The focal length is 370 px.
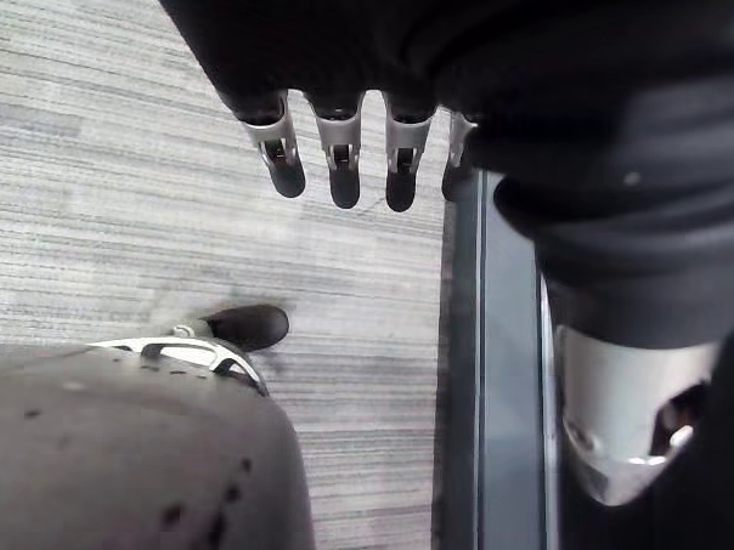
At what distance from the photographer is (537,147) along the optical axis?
61 millimetres

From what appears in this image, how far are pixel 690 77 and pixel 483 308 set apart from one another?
0.379 metres

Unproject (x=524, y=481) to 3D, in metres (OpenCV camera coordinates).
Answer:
(0.167, 0.219, 0.374)

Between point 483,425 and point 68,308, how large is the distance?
48.5cm

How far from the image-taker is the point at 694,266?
0.059 m

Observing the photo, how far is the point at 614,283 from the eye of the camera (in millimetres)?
65

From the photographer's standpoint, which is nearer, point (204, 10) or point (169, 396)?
point (204, 10)

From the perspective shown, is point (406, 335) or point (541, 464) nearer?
point (541, 464)

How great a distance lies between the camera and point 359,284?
1.663ft

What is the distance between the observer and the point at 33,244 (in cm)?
44.2

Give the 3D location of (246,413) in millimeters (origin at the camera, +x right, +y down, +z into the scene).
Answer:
(-54, 62, 165)

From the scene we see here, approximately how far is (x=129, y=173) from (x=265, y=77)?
0.479 metres

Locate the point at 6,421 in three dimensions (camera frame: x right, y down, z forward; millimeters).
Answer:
(-94, 39, 98)

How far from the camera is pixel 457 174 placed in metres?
0.142

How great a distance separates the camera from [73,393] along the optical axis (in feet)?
0.401

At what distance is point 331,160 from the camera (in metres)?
0.153

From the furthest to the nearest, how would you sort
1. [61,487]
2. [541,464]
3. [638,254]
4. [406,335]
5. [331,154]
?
[406,335]
[541,464]
[331,154]
[61,487]
[638,254]

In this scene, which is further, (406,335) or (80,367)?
(406,335)

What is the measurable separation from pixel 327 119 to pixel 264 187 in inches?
16.01

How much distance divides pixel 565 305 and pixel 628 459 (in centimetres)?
4.3

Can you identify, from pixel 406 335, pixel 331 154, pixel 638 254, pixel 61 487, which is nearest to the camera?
pixel 638 254

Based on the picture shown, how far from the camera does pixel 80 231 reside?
45.4cm
